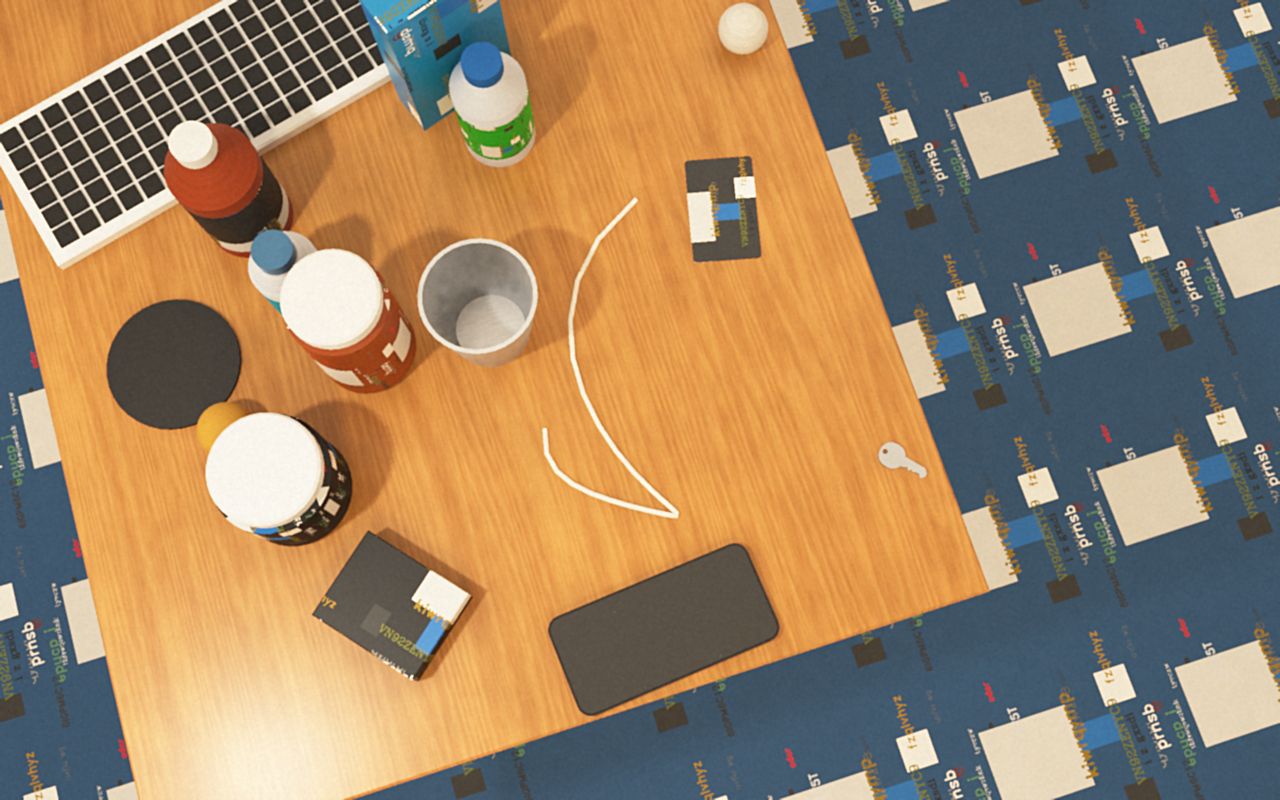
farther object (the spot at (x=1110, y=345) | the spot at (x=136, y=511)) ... The spot at (x=1110, y=345)
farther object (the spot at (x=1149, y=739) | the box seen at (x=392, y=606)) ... The spot at (x=1149, y=739)
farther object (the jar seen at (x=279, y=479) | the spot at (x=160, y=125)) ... The spot at (x=160, y=125)
